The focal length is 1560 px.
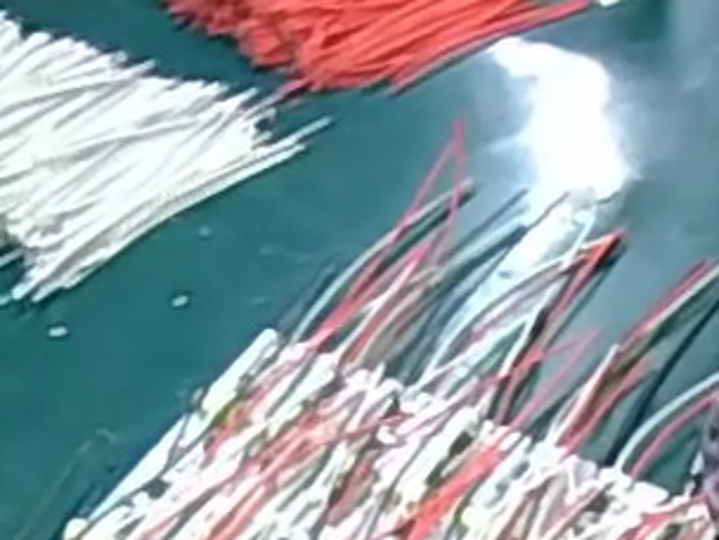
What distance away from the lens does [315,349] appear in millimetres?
395

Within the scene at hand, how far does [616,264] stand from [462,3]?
136 millimetres

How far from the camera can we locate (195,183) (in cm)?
45.3

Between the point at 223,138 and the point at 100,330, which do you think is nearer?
the point at 100,330

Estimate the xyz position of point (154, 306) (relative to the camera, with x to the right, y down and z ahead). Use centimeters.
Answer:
(-5.4, 1.0, 41.9)

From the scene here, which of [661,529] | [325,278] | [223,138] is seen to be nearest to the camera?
[661,529]

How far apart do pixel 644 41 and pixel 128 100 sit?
0.17 m

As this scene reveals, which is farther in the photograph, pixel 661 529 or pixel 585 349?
pixel 585 349

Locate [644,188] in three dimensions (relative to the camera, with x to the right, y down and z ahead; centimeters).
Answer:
(8.2, -2.3, 44.4)

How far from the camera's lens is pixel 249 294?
1.384 ft

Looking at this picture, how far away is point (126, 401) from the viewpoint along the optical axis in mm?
391

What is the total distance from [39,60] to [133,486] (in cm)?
17.1

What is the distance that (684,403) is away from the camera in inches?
14.82

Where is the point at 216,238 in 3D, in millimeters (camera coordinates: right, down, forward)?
(-40, -9, 438)

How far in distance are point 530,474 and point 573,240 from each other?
0.09 metres

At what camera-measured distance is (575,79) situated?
0.49 m

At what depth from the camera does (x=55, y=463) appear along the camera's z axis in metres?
0.38

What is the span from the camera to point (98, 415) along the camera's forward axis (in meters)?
0.39

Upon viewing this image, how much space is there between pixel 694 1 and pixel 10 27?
226 millimetres

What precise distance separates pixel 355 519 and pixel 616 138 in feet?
0.54

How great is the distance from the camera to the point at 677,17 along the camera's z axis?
518mm

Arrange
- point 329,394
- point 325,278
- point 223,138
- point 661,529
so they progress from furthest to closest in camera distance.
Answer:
point 223,138 > point 325,278 > point 329,394 > point 661,529
